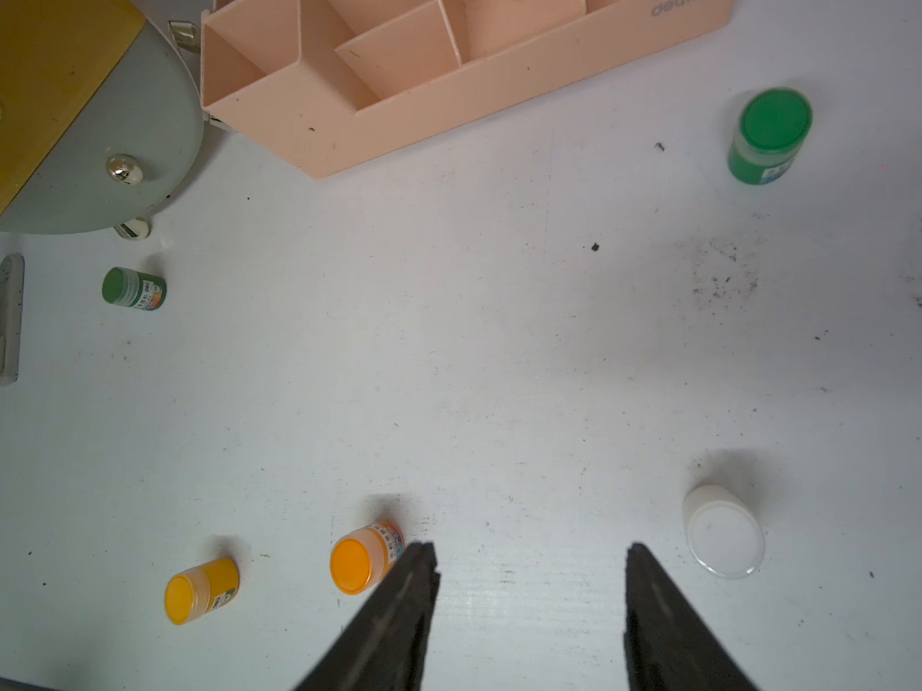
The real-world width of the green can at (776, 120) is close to 32 millimetres.
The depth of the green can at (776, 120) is 196 millimetres.
